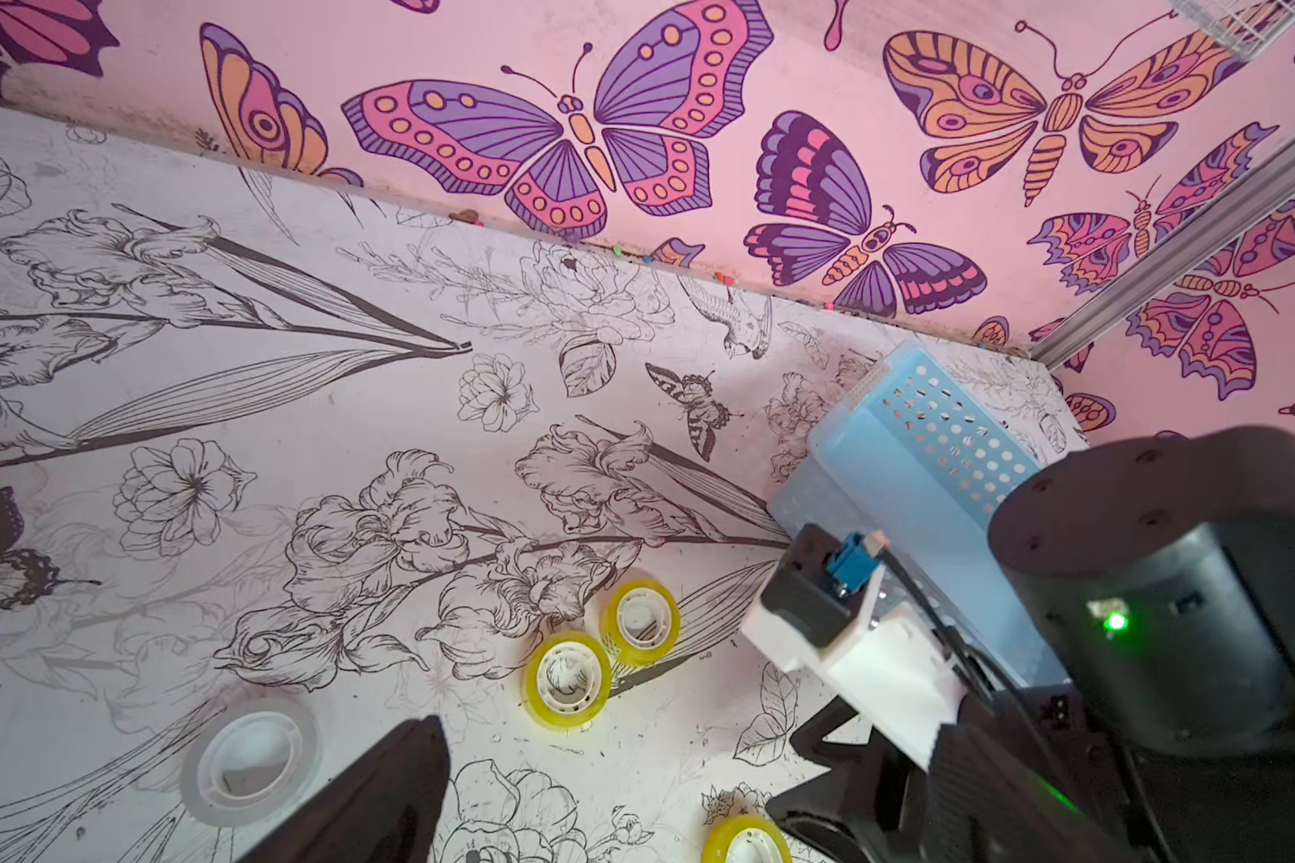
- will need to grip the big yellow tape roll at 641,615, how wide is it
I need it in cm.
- 4.8 centimeters
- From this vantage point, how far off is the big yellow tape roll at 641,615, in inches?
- 13.4 inches
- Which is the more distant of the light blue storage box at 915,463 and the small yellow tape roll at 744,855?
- The light blue storage box
